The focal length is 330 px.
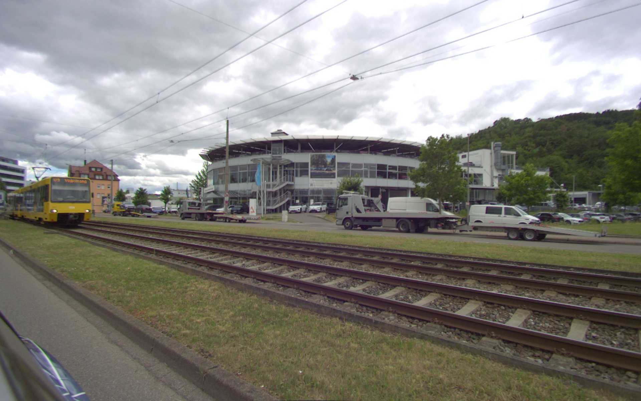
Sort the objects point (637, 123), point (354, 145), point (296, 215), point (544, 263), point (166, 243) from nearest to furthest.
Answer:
point (544, 263)
point (166, 243)
point (637, 123)
point (296, 215)
point (354, 145)

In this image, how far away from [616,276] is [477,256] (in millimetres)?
2877

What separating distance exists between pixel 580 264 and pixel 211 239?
14.4m

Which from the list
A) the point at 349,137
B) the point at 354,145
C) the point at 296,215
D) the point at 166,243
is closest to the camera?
the point at 166,243

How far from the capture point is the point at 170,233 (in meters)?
20.3

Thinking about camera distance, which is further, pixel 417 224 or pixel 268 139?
pixel 268 139

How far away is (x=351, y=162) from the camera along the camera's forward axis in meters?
55.6

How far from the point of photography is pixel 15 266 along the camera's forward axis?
27.9ft

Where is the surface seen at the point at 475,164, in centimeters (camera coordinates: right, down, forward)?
(3525, -749, 7354)

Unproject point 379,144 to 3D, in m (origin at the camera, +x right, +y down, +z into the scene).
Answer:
(11.43, -9.52, 59.30)

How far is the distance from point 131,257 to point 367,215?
1570 centimetres

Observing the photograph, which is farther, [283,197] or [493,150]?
[493,150]

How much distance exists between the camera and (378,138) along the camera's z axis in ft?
179

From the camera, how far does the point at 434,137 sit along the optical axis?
2629 cm

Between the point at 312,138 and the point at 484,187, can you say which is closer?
the point at 312,138

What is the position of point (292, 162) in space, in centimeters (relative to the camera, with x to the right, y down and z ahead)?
(-375, -590, 5552)

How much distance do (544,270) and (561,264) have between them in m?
1.03

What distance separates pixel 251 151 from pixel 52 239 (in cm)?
5127

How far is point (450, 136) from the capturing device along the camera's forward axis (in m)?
25.9

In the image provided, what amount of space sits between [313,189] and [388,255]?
4528 centimetres

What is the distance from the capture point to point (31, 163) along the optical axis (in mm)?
30838

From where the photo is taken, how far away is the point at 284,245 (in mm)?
13252

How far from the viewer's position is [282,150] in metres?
56.8
